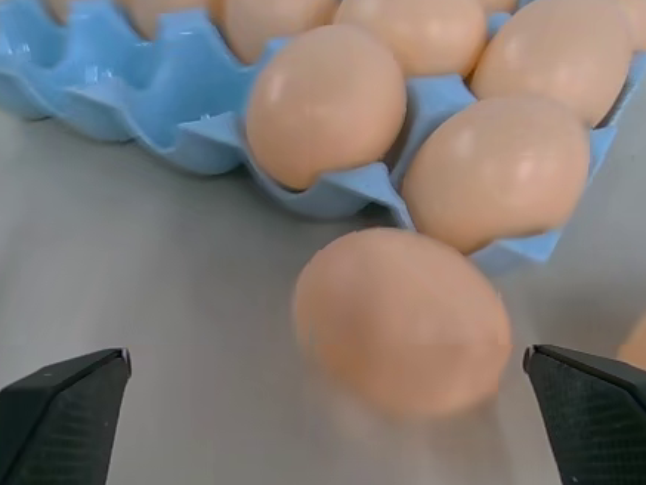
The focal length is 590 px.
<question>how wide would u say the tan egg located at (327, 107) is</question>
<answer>4.9 centimetres</answer>
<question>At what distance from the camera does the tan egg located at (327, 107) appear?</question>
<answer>16.1 centimetres</answer>
